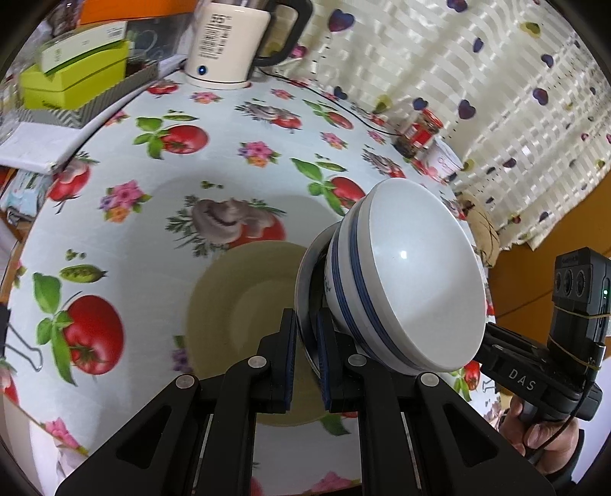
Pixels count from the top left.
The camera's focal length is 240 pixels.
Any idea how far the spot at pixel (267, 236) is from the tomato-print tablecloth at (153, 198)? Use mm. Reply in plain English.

The distance of the spot at pixel (267, 236) from the tomato-print tablecloth at (153, 198) is about 129 millimeters.

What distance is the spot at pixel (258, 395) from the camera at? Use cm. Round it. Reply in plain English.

In this image, the depth of the spot at pixel (258, 395) is roughly 6 centimeters.

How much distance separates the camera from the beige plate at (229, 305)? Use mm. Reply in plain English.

The z-distance from the camera to the beige plate at (229, 305) is 169 millimeters.

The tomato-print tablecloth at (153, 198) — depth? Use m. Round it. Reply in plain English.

From the viewpoint of this photo, the tomato-print tablecloth at (153, 198) is 0.20 meters away.

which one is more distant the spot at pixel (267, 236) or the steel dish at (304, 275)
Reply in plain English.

Of the pair the spot at pixel (267, 236) and the steel dish at (304, 275), the one farther out is the spot at pixel (267, 236).

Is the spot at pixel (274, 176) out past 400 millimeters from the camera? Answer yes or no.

no

